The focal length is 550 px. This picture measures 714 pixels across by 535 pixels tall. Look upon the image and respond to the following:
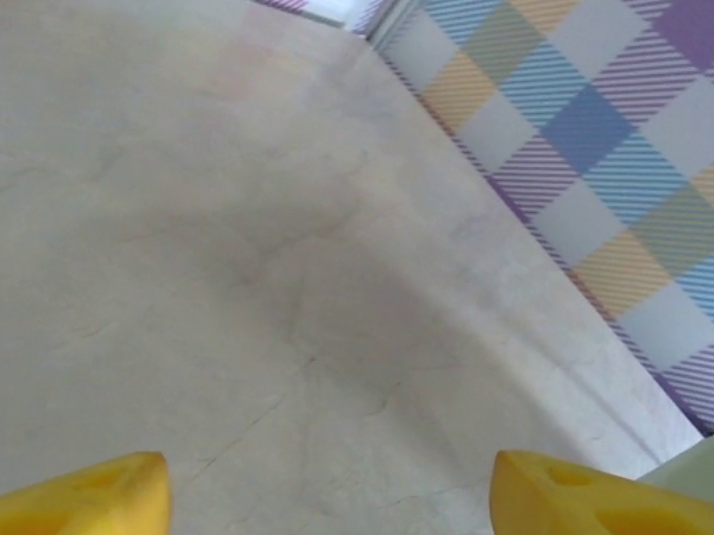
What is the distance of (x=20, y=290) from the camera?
23.5 centimetres

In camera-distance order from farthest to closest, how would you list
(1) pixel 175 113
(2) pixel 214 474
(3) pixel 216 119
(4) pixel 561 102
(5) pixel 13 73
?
1. (4) pixel 561 102
2. (3) pixel 216 119
3. (1) pixel 175 113
4. (5) pixel 13 73
5. (2) pixel 214 474

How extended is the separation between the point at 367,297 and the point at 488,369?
0.121 metres

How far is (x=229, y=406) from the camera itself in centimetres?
26.6

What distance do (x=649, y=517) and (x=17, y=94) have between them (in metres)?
0.362

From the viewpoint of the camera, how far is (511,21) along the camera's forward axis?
787 millimetres

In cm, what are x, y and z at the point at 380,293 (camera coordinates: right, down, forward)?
(1.7, 2.0, 41.5)

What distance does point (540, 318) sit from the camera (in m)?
0.572

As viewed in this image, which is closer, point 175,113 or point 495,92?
point 175,113

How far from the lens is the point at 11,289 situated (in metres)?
0.233

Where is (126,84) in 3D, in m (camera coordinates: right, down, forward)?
(-0.165, -0.131, 0.382)

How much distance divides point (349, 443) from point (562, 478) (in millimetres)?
232

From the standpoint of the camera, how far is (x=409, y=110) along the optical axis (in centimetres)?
74.2

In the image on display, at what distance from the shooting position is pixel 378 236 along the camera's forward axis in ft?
1.541

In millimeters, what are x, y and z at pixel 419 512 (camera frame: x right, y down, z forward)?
(34, 135, 301)

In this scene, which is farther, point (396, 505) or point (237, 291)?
point (237, 291)

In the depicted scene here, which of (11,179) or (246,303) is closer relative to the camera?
(11,179)

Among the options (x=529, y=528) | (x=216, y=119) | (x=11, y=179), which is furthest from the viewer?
(x=216, y=119)

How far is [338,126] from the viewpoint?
563 mm

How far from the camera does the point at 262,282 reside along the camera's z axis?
0.340 m

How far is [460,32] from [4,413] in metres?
0.802

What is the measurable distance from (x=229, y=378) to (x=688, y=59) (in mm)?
685

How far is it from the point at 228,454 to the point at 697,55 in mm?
715
